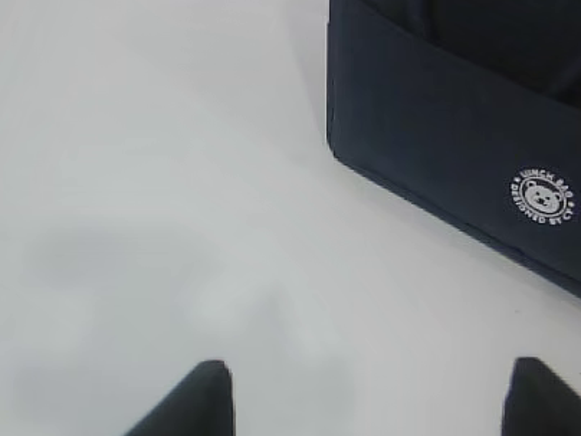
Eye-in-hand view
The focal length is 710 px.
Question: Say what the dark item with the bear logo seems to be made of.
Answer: Fabric

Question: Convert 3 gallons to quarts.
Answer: 3 gallons is equal to 12 quarts.

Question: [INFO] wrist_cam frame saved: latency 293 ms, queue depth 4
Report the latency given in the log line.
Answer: The latency in the log line is 293 ms.

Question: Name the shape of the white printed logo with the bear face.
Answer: Round, like a circle

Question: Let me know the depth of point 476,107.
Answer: 339 millimetres.

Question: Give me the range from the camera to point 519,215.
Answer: 373 millimetres.

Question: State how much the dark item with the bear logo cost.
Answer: Can't tell from the photo

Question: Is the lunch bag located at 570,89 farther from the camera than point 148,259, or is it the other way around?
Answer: Point 148,259.

